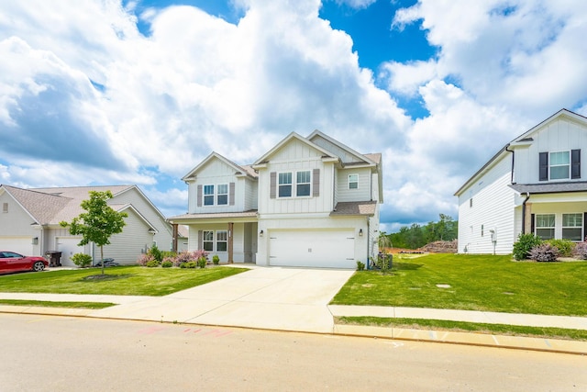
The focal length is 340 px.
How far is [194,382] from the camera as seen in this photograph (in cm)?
455

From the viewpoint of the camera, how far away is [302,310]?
909cm

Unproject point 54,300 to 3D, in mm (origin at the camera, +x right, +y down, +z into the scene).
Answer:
(-7755, 3394, 11078)

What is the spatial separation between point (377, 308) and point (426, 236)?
47376mm

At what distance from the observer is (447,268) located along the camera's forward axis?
61.2 feet

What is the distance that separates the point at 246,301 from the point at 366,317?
3.95 meters

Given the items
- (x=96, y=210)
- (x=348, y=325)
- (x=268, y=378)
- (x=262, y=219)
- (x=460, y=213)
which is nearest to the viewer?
(x=268, y=378)

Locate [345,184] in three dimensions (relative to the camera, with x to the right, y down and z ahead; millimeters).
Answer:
(3091, -657, 20359)

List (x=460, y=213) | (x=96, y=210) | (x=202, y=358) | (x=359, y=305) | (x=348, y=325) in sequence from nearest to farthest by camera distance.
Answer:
(x=202, y=358) → (x=348, y=325) → (x=359, y=305) → (x=96, y=210) → (x=460, y=213)

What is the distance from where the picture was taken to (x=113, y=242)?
24.6 meters

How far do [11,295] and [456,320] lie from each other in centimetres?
1476

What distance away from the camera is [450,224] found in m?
53.9

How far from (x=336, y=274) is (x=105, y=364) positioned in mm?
11509

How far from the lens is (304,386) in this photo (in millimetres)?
4441

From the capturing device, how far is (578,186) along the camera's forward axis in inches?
680

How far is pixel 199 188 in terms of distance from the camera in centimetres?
2369

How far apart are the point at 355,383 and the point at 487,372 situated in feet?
6.82

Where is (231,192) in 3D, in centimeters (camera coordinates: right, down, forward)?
(-412, -24, 2269)

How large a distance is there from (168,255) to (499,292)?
17949 mm

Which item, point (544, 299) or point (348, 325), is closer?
point (348, 325)

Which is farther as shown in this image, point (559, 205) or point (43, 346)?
point (559, 205)

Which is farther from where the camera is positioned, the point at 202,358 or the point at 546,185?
the point at 546,185

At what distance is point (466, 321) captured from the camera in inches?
298
